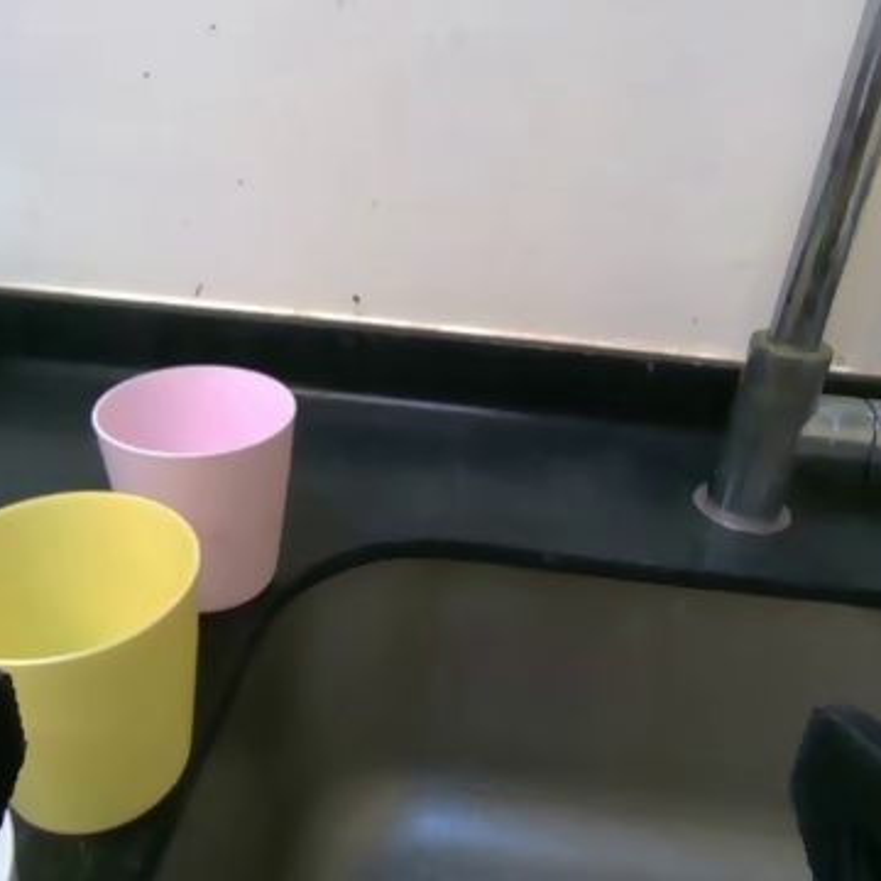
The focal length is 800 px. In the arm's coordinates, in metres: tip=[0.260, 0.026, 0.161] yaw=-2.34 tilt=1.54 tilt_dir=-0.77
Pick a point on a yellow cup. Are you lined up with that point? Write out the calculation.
Yellow cup: at (55, 598)
Where the gripper would land if lowered straight down: below the picture
Error right in the picture ≈ -0.119 m
Error up in the picture ≈ 0.137 m
Picture right, in the arm's axes = (cos(yaw), sin(yaw)) = (cos(-2.34), sin(-2.34)) = (-0.696, -0.718)
Picture up, in the arm's axes = (-sin(yaw), cos(yaw)) = (0.718, -0.696)
Move = error right × picture right + error up × picture up = -0.119 × (-0.696, -0.718) + 0.137 × (0.718, -0.696) = (0.181, -0.010) m
Goal = tip + move = (0.260, 0.026) + (0.181, -0.010) = (0.441, 0.016) m
Distance to move = √(0.181² + (-0.010)²) = 0.181 m
Lined up (within 0.02 m)? 0.181 ≥ 0.02, so no
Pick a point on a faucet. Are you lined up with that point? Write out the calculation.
Faucet: at (789, 424)
Where the gripper would land if lowered straight down: below the picture
Error right in the picture ≈ 0.180 m
Error up in the picture ≈ 0.271 m
Picture right, in the arm's axes = (cos(yaw), sin(yaw)) = (cos(-2.34), sin(-2.34)) = (-0.696, -0.718)
Picture up, in the arm's axes = (-sin(yaw), cos(yaw)) = (0.718, -0.696)
Move = error right × picture right + error up × picture up = 0.180 × (-0.696, -0.718) + 0.271 × (0.718, -0.696) = (0.069, -0.318) m
Goal = tip + move = (0.260, 0.026) + (0.069, -0.318) = (0.329, -0.292) m
Distance to move = √(0.069² + (-0.318)²) = 0.325 m
Lined up (within 0.02 m)? 0.325 ≥ 0.02, so no
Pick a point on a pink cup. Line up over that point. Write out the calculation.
Pink cup: at (192, 424)
Where the gripper would land if lowered straight down: below the picture
Error right in the picture ≈ -0.095 m
Error up in the picture ≈ 0.234 m
Picture right, in the arm's axes = (cos(yaw), sin(yaw)) = (cos(-2.34), sin(-2.34)) = (-0.696, -0.718)
Picture up, in the arm's axes = (-sin(yaw), cos(yaw)) = (0.718, -0.696)
Move = error right × picture right + error up × picture up = -0.095 × (-0.696, -0.718) + 0.234 × (0.718, -0.696) = (0.234, -0.095) m
Goal = tip + move = (0.260, 0.026) + (0.234, -0.095) = (0.494, -0.069) m
Distance to move = √(0.234² + (-0.095)²) = 0.253 m
Already lined up (within 0.02 m)? 0.253 ≥ 0.02, so no
